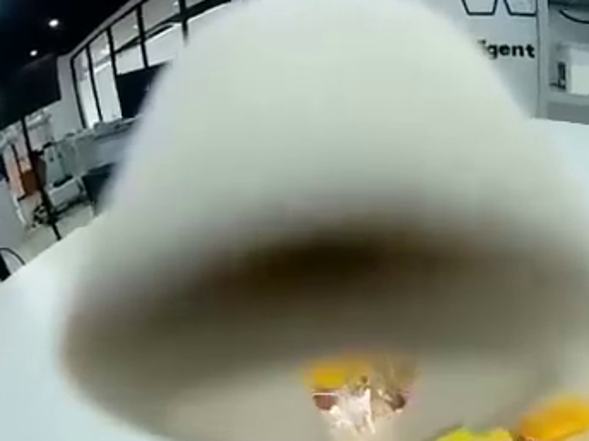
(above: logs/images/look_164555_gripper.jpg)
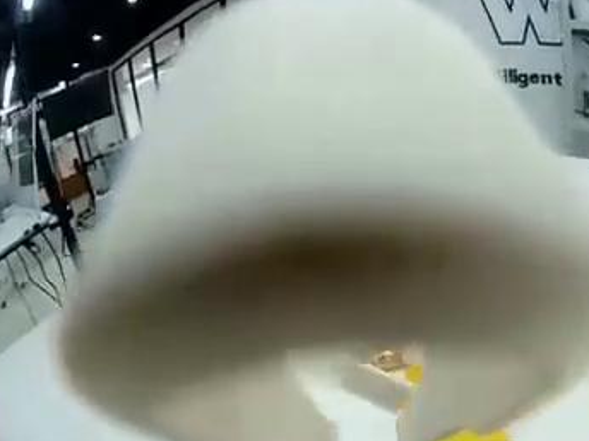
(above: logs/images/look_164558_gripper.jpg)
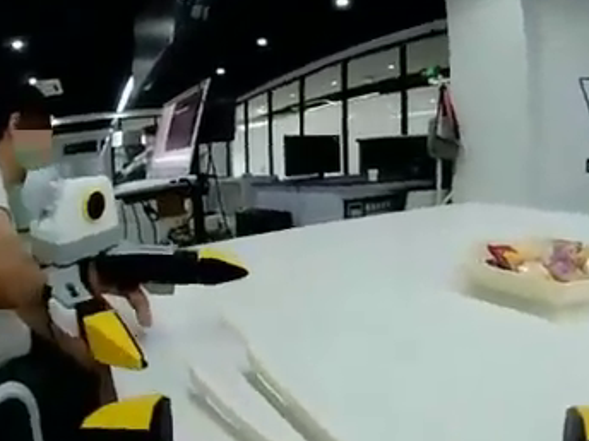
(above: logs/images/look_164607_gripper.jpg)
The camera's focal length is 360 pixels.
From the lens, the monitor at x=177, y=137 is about 0.9 m away.
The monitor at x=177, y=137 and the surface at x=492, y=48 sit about 2.5 m from each other.
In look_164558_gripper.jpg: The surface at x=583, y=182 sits 0.6 m from the camera.
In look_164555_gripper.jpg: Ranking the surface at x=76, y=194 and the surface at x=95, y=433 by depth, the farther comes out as the surface at x=76, y=194.
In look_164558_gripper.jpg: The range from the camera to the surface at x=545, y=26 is 1.7 m.
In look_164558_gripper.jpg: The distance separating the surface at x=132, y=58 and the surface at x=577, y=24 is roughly 6.1 m.
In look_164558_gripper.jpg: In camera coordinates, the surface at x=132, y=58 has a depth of 5.3 m.
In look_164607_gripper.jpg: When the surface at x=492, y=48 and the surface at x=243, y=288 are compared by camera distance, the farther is the surface at x=492, y=48.
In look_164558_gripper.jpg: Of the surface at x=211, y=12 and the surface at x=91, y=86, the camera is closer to the surface at x=91, y=86.
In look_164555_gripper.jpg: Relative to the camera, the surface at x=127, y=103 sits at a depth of 2.4 m.
